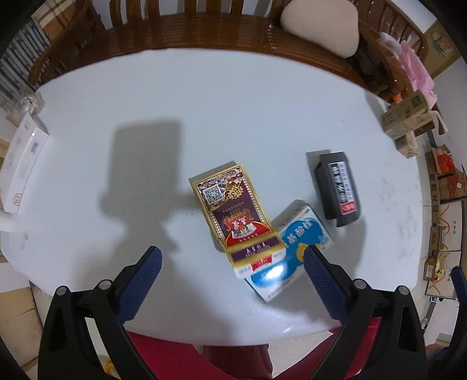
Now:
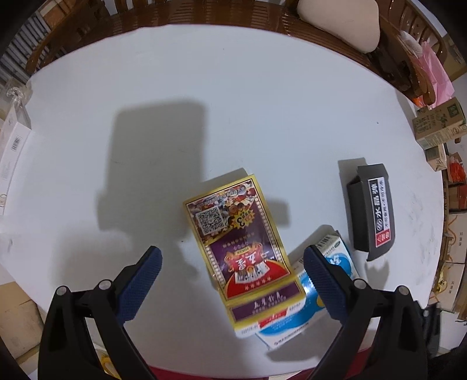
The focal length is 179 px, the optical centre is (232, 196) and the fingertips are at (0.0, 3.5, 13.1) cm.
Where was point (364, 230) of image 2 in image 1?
[330, 202]
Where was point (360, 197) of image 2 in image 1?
[324, 177]
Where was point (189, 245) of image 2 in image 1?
[196, 216]
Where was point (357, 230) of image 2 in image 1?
[325, 203]
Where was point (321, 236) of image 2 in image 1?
[295, 207]
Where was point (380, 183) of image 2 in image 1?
[340, 166]
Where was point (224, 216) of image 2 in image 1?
[222, 191]
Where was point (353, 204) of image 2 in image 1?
[320, 183]
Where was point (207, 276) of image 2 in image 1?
[210, 237]
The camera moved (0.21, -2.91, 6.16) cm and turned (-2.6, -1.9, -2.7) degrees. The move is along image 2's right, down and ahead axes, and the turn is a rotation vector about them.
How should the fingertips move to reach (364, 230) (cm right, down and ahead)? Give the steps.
Same point in image 1: (330, 202)
Lens distortion: too large to triangulate
Depth ≈ 13.8 cm
Right of the camera ≈ 13.0 cm
Down from the camera ≈ 3.3 cm
Offset = (right, down, depth) - fingertips = (13.0, 3.3, 13.8) - (0.0, 3.5, 13.1) = (13.0, -0.2, 0.7) cm
Between the fingers? no
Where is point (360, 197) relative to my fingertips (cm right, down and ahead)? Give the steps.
Same point in image 1: (324, 177)
Lens distortion: too large to triangulate
Depth ≈ 14.0 cm
Right of the camera ≈ 12.3 cm
Down from the camera ≈ 0.1 cm
Offset = (right, down, depth) - fingertips = (12.3, 0.1, 14.0) - (0.0, 3.5, 13.1) = (12.3, -3.4, 0.9) cm
Between the fingers? no
